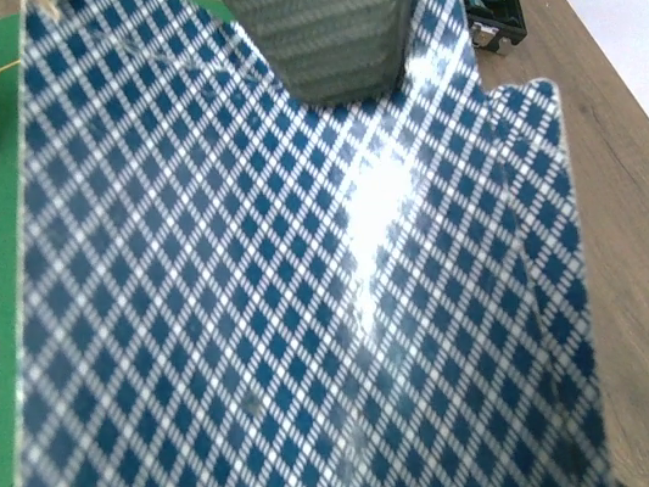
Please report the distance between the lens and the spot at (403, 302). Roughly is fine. 6 cm.
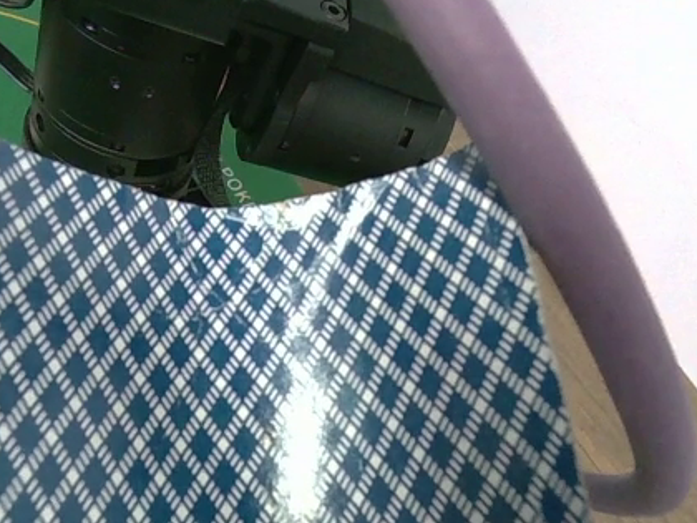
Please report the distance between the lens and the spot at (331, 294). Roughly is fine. 6 cm.
